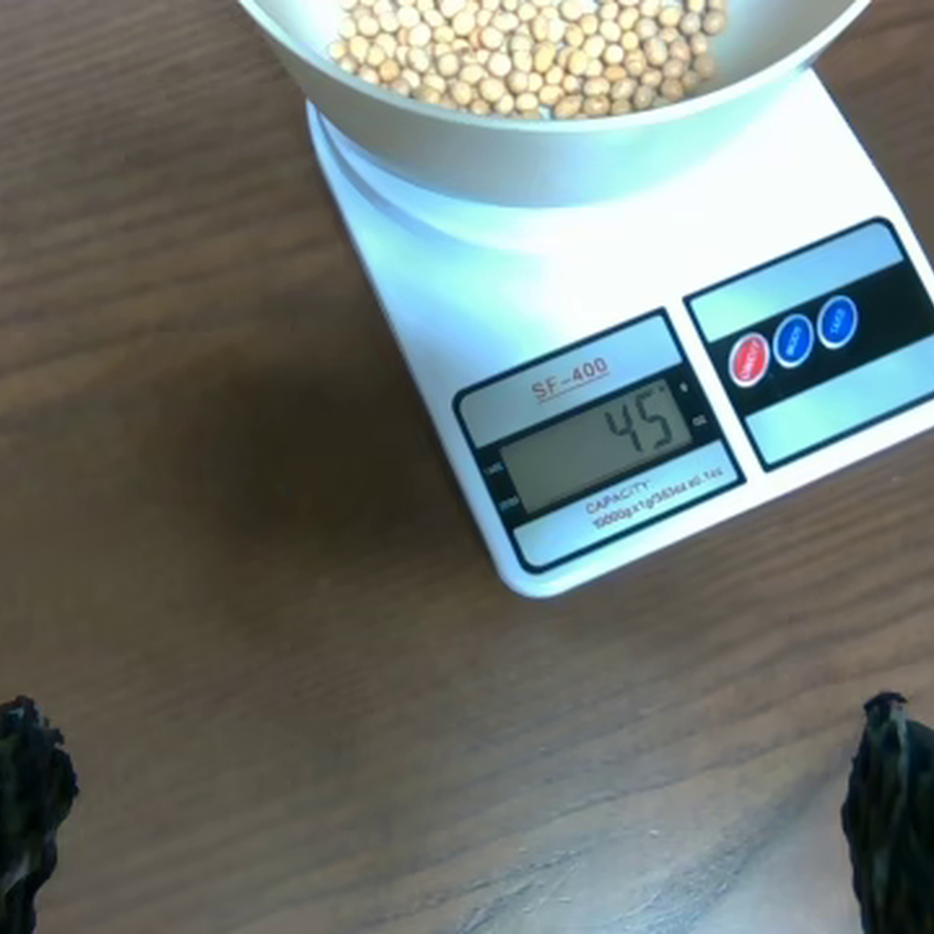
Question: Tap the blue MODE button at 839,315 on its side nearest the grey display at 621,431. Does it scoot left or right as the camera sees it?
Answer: Right

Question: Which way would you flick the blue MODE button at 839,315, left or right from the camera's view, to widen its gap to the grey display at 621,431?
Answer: Right

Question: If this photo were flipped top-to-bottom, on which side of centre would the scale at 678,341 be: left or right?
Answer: Right

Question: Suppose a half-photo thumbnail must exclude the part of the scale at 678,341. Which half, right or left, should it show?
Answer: Left

